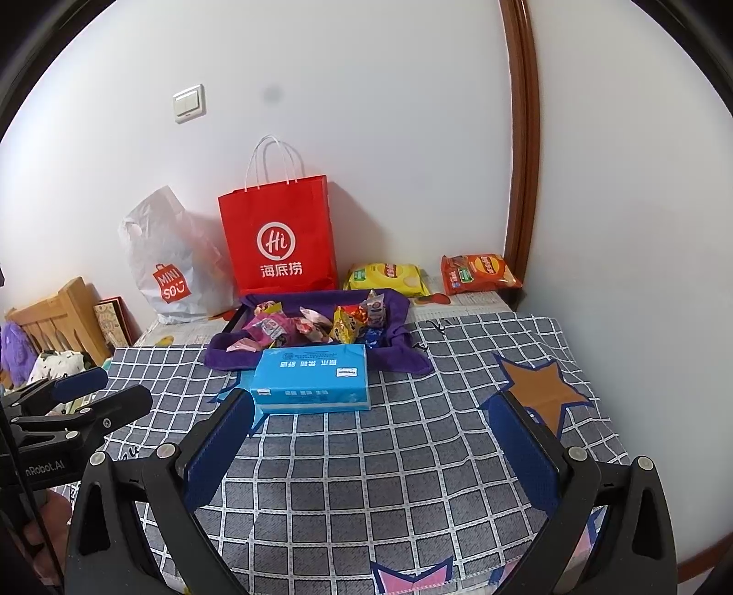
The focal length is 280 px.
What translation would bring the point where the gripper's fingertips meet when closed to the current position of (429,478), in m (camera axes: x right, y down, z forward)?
(0.062, 0.149, 0.141)

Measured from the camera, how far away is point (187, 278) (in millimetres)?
525

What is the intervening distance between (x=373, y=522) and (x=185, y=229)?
2.037 ft

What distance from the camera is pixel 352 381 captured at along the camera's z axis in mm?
344

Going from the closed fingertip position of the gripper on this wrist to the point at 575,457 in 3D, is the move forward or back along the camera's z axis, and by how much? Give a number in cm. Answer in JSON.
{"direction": "back", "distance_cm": 7.1}

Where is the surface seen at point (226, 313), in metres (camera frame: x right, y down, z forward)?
(-0.350, 0.004, 0.612)

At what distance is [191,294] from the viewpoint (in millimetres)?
545

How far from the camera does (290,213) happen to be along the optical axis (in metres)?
0.52

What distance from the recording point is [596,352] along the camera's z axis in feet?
1.37

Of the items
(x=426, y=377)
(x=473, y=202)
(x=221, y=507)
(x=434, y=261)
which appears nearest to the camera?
(x=221, y=507)

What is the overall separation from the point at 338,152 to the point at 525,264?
0.55 m

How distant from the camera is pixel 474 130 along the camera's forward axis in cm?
53.6

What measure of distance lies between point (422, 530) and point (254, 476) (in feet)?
0.65

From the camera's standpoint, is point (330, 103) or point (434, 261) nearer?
point (330, 103)

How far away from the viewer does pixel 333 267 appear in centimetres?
61.6

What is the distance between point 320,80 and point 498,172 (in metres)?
0.48

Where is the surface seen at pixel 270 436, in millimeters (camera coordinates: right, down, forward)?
(-134, 165, 330)

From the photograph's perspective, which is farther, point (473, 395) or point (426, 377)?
point (426, 377)

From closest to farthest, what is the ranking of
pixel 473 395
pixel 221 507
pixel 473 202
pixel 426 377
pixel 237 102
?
pixel 221 507, pixel 473 395, pixel 426 377, pixel 237 102, pixel 473 202

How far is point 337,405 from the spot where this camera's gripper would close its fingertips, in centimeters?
24.8

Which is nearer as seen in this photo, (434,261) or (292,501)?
(292,501)

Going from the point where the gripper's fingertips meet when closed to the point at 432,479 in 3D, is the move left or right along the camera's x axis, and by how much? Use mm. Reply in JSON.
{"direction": "right", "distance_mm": 65}

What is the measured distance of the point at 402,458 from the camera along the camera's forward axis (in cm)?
29.8

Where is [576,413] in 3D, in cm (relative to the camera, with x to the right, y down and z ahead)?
(29.2, 14.6, 30.8)

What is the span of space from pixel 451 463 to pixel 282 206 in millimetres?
522

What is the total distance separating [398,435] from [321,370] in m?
0.13

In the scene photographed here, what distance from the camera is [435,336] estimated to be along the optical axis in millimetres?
499
